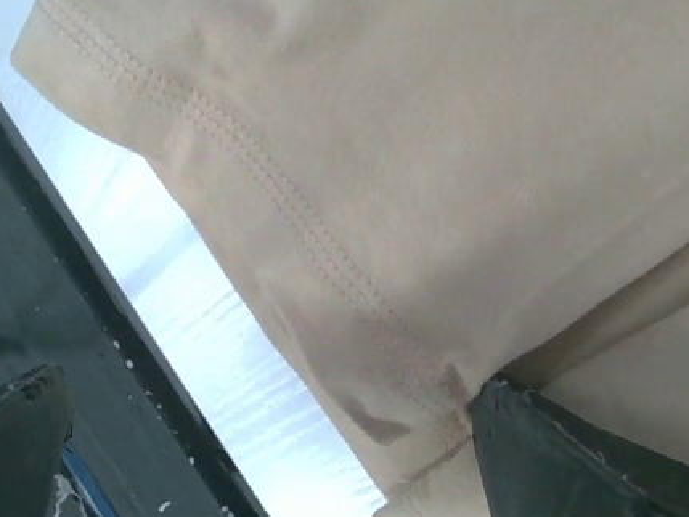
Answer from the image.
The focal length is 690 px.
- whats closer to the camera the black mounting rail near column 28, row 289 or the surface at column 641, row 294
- the surface at column 641, row 294
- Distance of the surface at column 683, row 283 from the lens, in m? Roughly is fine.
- approx. 0.12 m
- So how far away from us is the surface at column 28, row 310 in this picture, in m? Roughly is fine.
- approx. 0.24 m
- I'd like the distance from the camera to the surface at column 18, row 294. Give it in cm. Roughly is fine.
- approx. 24 cm
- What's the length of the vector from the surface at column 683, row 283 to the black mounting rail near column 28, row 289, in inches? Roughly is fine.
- approx. 8 in
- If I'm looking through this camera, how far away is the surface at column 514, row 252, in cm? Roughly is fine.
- approx. 14 cm
